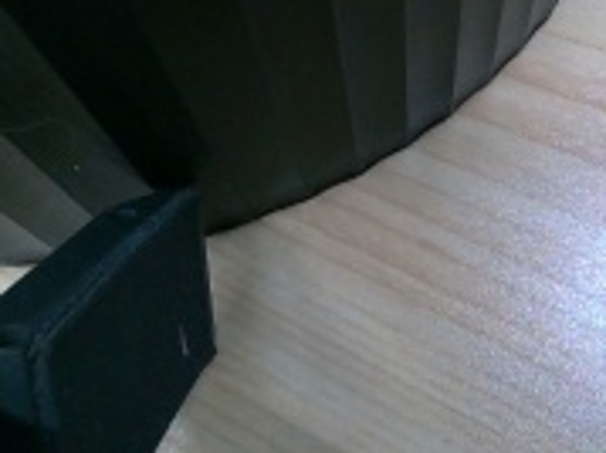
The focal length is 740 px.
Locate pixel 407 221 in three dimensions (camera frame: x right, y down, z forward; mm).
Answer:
(16, -1, 107)

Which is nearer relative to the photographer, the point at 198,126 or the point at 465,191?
the point at 198,126

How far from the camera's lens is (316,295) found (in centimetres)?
10.5

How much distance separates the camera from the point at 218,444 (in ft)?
0.325

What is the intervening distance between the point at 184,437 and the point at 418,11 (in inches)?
2.41

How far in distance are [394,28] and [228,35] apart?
0.021 m

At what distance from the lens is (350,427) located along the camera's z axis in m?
0.097

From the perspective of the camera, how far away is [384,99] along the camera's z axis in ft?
0.312

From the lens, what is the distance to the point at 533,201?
0.105 metres

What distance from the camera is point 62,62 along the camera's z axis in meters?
0.070

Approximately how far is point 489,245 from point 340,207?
23 millimetres

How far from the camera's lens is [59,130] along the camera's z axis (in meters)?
0.080

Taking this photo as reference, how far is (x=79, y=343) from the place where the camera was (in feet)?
0.215

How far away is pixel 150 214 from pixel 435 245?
42 millimetres

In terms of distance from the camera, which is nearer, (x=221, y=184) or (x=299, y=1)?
(x=299, y=1)

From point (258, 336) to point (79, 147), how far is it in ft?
0.118

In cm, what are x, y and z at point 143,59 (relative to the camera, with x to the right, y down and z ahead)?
(-1.4, -1.6, 7.2)

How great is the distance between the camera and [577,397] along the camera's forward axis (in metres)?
0.093

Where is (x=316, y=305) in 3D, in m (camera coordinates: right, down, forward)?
(0.002, 0.011, 0.105)
